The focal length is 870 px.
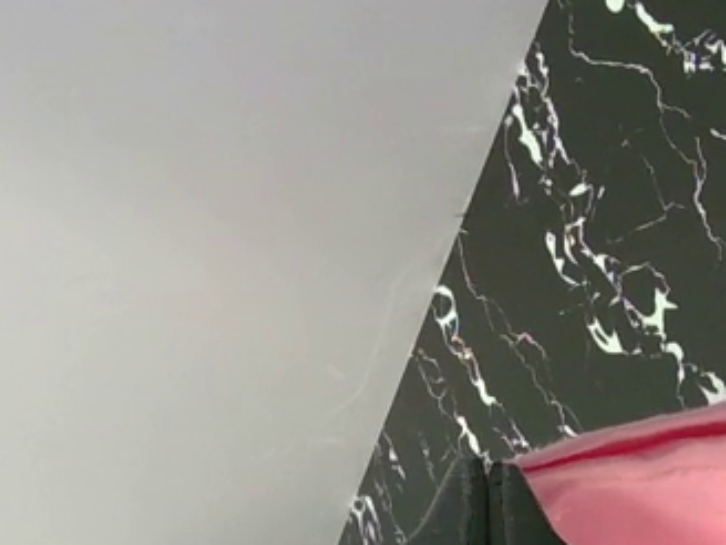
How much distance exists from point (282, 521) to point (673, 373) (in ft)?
1.305

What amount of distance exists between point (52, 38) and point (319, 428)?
314mm

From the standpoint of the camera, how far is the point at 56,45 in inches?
14.33

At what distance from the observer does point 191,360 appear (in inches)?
19.87

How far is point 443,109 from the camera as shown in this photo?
1.462 feet

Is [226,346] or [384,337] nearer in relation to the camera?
[226,346]

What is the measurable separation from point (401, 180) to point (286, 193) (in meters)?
0.061

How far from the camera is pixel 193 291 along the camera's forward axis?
18.58 inches

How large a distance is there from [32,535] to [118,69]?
32.4 centimetres

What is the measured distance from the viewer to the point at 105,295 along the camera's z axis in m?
0.455

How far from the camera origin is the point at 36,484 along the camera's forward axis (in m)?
0.532

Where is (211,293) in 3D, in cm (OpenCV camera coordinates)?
(-7.8, 1.2, 47.7)

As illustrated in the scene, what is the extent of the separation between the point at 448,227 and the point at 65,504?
0.291 m

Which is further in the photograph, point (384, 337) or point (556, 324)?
point (384, 337)

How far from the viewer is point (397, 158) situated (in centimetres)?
45.7

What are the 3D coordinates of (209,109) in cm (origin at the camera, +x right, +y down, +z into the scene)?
(-6.5, -7.0, 40.3)

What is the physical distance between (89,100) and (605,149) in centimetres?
21.7

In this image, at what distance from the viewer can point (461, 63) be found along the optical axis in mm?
430

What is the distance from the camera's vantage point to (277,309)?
0.502m

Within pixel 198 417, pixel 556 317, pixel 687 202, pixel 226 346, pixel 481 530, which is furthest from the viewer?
pixel 198 417

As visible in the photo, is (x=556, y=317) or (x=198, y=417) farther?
(x=198, y=417)

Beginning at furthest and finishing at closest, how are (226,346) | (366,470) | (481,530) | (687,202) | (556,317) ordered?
(366,470), (226,346), (556,317), (687,202), (481,530)

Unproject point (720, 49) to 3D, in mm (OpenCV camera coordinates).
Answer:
(132, -83, 316)
